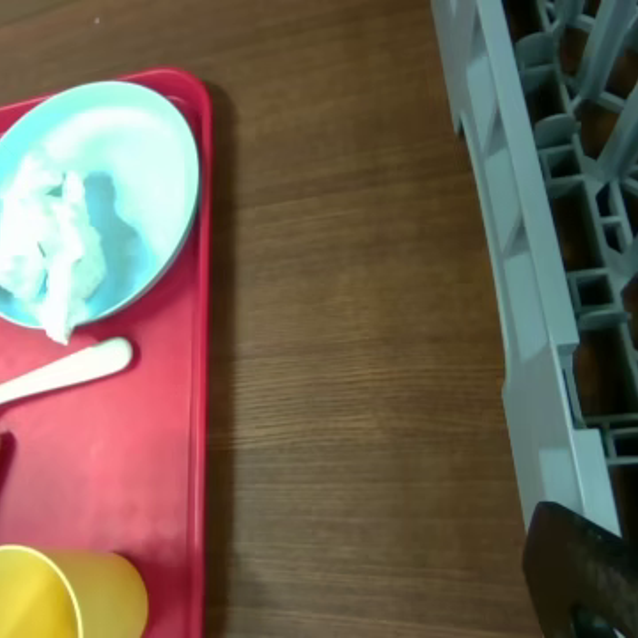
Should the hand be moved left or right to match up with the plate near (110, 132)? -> left
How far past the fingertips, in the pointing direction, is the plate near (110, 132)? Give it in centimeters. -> 36.4 cm
